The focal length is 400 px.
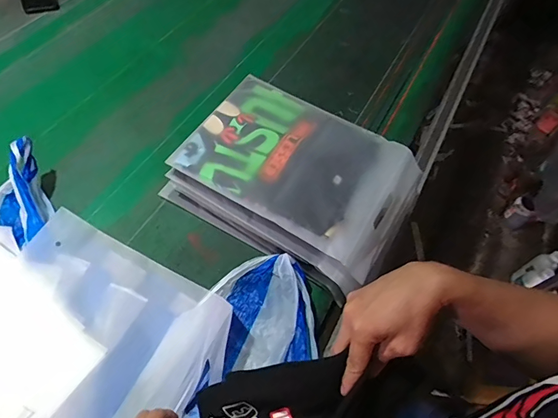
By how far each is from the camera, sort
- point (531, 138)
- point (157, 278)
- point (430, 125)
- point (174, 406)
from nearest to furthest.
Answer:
point (174, 406) → point (157, 278) → point (430, 125) → point (531, 138)

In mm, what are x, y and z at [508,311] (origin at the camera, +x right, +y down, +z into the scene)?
(221, 99, 397)

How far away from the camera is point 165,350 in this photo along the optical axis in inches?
22.94

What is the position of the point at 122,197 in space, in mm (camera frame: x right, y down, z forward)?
(-277, -20, 704)

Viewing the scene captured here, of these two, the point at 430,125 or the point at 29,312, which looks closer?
the point at 29,312

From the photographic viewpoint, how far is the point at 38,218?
620mm

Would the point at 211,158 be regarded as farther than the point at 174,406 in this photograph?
Yes

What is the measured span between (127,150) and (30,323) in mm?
335

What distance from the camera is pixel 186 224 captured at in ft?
2.294

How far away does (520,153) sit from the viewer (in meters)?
2.213

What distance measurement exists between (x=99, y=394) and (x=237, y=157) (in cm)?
38.7

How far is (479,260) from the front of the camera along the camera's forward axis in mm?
1862

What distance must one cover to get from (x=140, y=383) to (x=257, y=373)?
199 millimetres

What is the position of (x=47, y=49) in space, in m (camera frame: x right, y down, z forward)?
(-0.500, -0.344, 0.854)

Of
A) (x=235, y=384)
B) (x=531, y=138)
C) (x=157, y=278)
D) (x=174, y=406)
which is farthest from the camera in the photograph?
(x=531, y=138)

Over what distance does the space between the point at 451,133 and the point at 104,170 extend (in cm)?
196.8

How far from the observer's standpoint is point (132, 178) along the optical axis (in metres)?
0.720

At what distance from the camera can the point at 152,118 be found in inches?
32.39

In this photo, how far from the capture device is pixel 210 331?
0.574 m

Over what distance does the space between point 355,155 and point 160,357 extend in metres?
0.420

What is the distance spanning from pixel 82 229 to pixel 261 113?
34.8 cm

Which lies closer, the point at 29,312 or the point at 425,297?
the point at 425,297

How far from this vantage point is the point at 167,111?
84.9 centimetres
